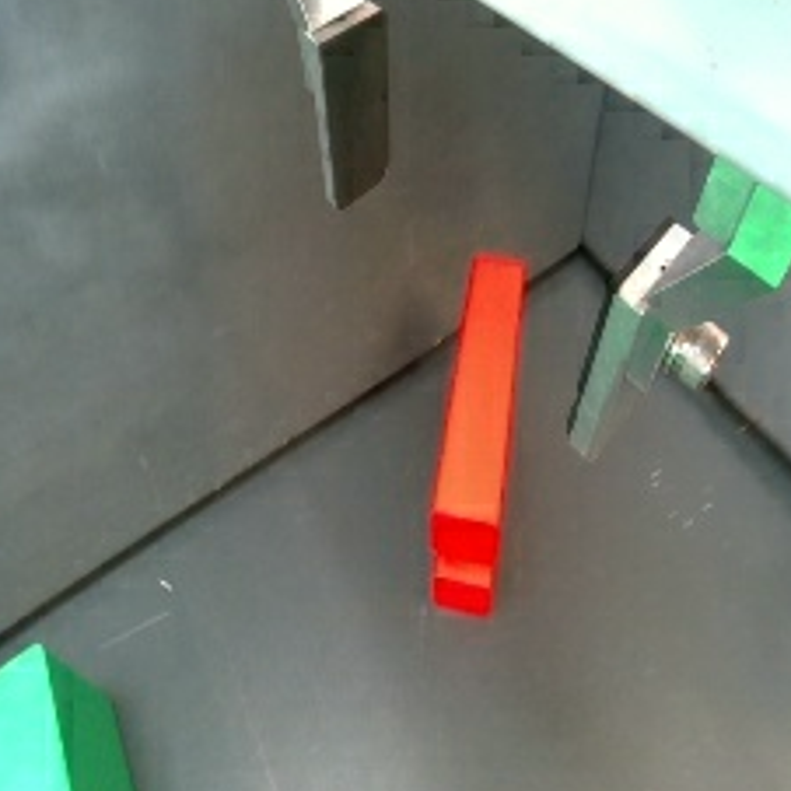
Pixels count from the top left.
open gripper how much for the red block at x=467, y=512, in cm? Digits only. 2.4
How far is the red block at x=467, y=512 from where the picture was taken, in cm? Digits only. 18.7
